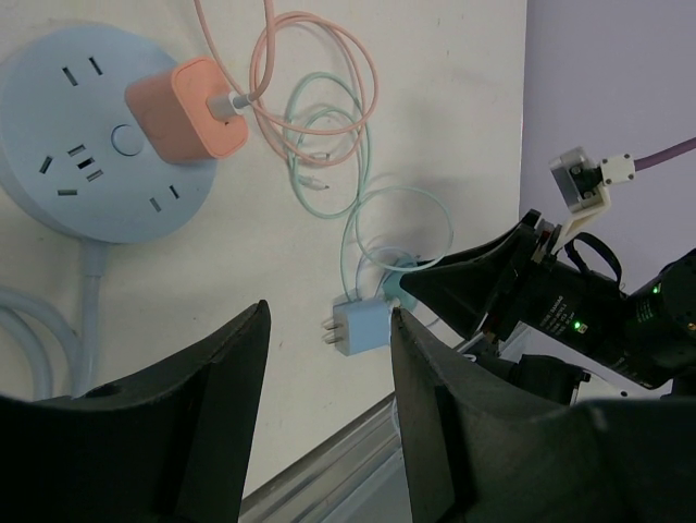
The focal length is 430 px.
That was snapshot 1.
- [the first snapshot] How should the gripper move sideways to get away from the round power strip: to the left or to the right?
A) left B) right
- B
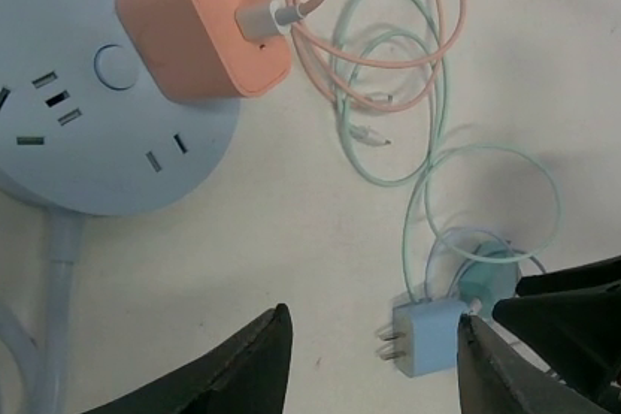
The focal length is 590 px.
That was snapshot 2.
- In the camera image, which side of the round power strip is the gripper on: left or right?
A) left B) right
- B
